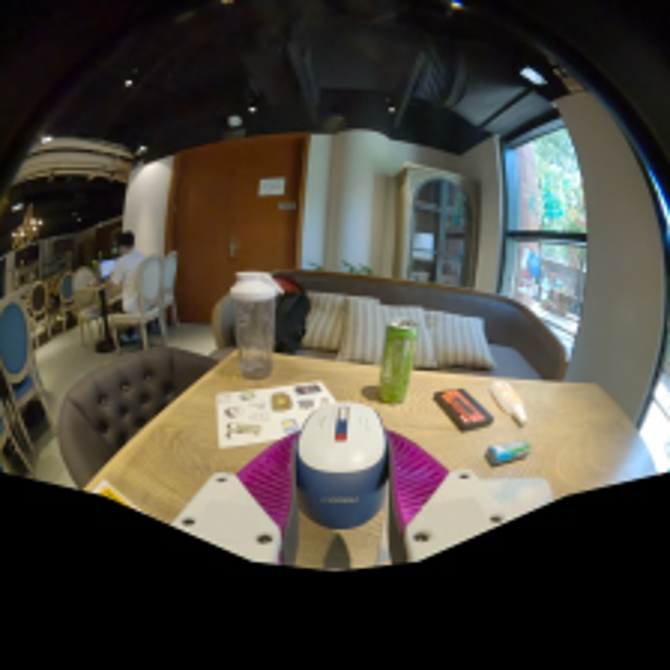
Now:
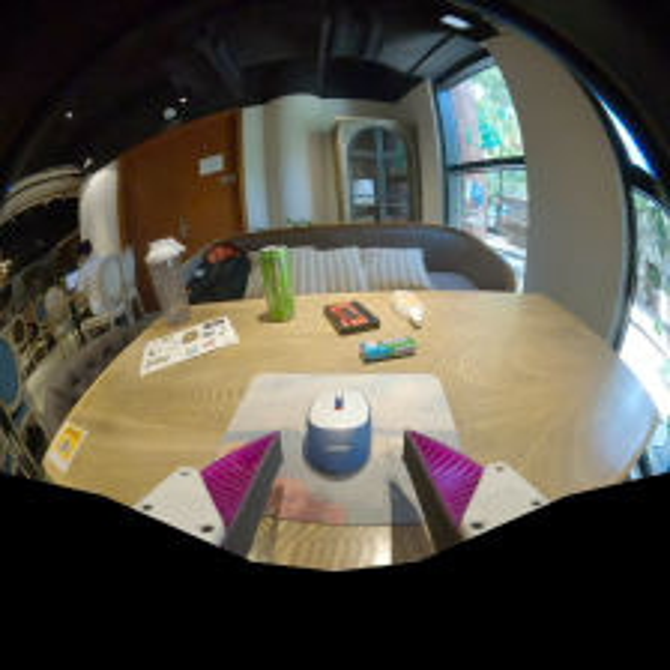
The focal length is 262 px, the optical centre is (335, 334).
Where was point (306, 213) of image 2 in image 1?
[363, 258]
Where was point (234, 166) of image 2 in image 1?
[296, 193]
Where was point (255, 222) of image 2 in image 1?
[309, 257]
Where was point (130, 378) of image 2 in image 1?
[203, 445]
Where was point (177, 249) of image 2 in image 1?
[273, 290]
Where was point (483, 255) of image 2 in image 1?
[540, 334]
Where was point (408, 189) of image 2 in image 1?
[463, 249]
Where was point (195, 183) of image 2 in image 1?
[253, 203]
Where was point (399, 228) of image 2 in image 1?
[462, 294]
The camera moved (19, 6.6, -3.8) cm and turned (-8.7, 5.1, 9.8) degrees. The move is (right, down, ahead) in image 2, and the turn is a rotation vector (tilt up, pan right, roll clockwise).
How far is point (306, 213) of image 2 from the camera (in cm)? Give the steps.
In image 1: (363, 258)
Lens distortion: too large to triangulate
Depth ≈ 273.5 cm
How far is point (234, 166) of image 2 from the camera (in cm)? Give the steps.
In image 1: (296, 193)
Lens distortion: too large to triangulate
Depth ≈ 255.7 cm
